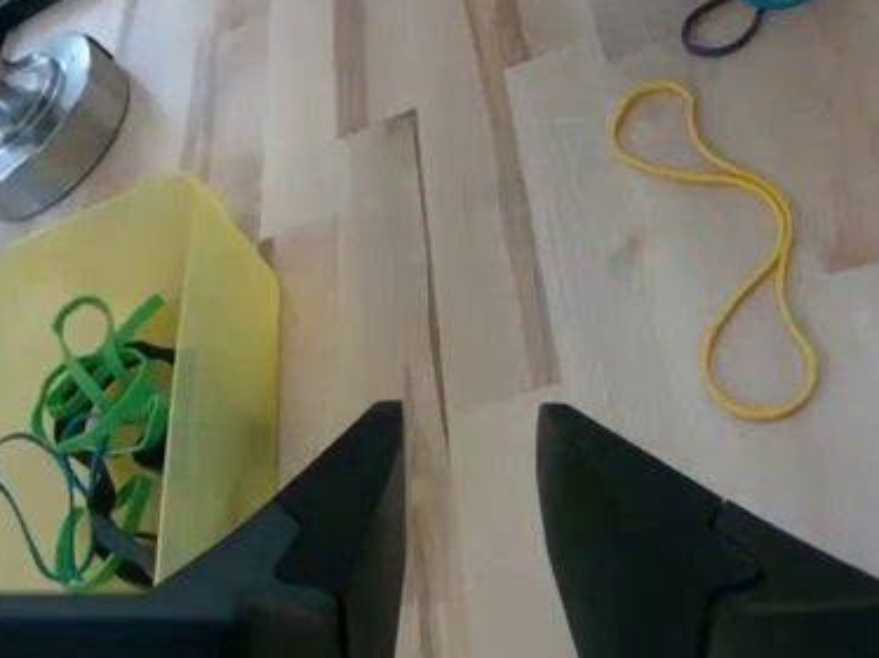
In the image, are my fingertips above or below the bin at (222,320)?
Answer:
below
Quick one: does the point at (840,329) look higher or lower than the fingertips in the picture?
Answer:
higher
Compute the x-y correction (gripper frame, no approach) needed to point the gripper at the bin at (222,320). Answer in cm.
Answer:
left by 7.9 centimetres / down by 4.9 centimetres
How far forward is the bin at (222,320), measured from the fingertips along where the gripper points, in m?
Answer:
roughly 0.172 metres
